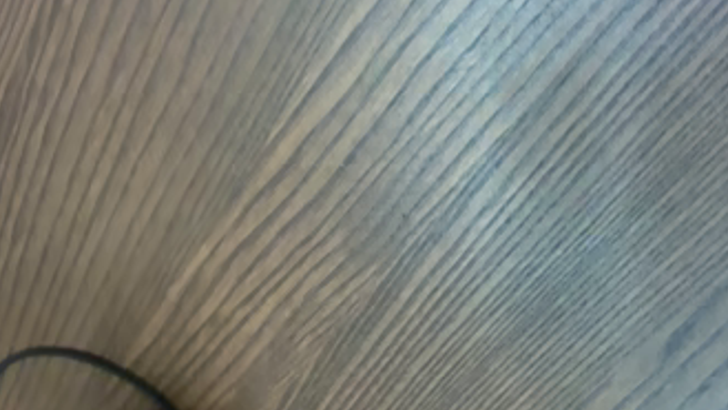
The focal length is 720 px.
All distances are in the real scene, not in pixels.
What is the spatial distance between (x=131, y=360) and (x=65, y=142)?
11.1 centimetres

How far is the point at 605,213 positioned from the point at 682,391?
74 mm

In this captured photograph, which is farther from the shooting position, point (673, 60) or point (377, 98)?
point (377, 98)

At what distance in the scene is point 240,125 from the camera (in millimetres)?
302

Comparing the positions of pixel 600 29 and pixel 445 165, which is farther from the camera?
pixel 445 165

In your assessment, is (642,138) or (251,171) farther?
(251,171)

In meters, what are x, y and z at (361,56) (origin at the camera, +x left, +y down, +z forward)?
(0.001, -0.055, 0.276)

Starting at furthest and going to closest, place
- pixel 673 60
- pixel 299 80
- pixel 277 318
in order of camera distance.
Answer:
1. pixel 277 318
2. pixel 299 80
3. pixel 673 60

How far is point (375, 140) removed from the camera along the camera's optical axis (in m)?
0.282

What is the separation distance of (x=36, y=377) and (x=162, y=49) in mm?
203

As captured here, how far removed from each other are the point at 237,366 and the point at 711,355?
203 millimetres

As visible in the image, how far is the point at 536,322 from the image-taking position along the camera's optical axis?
27.6 cm

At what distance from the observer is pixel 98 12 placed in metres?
0.314

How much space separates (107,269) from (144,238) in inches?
1.21

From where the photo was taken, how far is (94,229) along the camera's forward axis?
345 mm

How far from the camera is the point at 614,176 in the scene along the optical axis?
253mm

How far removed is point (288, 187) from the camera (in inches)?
11.84

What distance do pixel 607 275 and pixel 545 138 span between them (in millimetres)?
55

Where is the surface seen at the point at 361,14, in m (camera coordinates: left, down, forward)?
(0.001, -0.069, 0.272)

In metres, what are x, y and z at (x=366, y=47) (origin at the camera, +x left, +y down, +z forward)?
(-0.001, -0.058, 0.275)

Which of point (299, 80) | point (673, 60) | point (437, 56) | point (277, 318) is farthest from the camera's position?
point (277, 318)

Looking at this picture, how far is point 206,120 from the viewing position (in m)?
0.307

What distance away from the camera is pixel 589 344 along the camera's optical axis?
0.886ft
